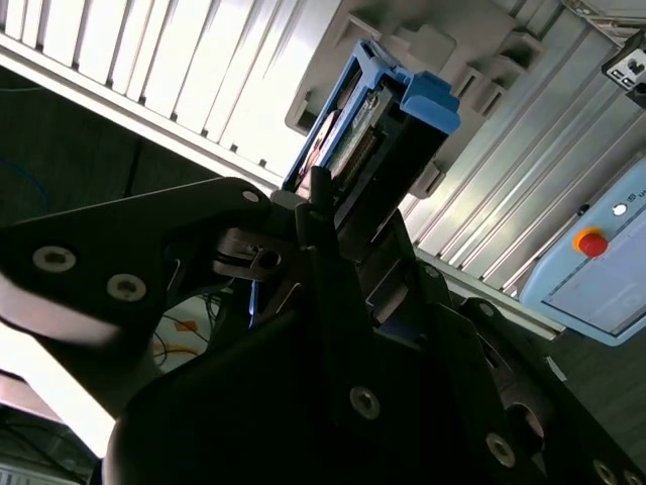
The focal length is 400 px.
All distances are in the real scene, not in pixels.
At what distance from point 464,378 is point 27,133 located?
165.5cm

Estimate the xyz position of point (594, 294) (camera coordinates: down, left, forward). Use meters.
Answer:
(0.077, -0.383, 0.557)

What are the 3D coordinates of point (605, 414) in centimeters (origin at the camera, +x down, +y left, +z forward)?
(89.9, -145.7, 203.3)

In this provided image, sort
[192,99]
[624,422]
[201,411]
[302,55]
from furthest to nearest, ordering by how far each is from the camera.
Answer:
[624,422] > [192,99] > [302,55] > [201,411]

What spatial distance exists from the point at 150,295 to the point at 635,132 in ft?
1.93

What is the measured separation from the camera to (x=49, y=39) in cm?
44.1

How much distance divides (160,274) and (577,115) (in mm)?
534

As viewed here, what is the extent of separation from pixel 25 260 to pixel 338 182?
9.7 centimetres

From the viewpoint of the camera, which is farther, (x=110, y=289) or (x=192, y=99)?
(x=192, y=99)

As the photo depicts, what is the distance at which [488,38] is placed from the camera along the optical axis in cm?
42.0

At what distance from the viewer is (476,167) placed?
1.642 ft

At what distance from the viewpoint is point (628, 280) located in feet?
1.79

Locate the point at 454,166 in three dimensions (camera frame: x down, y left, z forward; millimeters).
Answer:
(-93, -166, 500)

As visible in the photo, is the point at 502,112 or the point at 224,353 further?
the point at 502,112

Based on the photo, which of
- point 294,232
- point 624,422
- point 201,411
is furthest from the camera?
point 624,422

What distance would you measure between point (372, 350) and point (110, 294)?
49mm

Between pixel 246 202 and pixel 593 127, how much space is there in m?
0.52

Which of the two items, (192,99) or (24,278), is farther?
(192,99)

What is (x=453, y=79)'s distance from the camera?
441 mm

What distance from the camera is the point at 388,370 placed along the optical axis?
0.08 meters

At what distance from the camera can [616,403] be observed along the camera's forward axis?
1.99 metres

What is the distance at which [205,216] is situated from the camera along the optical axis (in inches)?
3.76

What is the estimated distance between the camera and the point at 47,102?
4.167 feet
